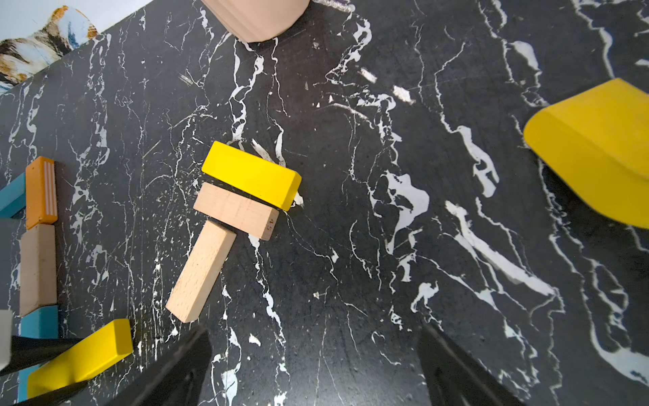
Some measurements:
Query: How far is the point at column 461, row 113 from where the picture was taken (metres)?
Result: 0.171 m
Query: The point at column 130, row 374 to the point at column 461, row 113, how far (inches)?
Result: 13.5 in
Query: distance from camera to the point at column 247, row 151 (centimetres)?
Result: 22.0 cm
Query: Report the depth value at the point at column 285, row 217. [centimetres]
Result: 19.3 cm
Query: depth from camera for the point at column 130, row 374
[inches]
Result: 7.9 in
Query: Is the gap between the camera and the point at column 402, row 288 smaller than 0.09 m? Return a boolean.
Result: False
